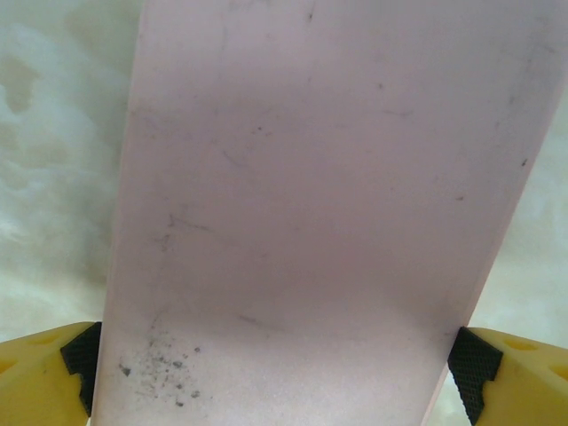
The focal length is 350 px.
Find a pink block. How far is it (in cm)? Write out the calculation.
Position in the image: (311, 194)
Opposite edges: (118, 213), (512, 213)
Apparent span = 512 − 118 = 394 px
Real span ≈ 9.2 cm
Depth = focal length × real span ÷ apparent span = 350 × 9.2 ÷ 394 = 8.2 cm
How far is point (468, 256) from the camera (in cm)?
8.4
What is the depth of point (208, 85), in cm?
7.1
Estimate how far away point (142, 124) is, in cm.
7.2
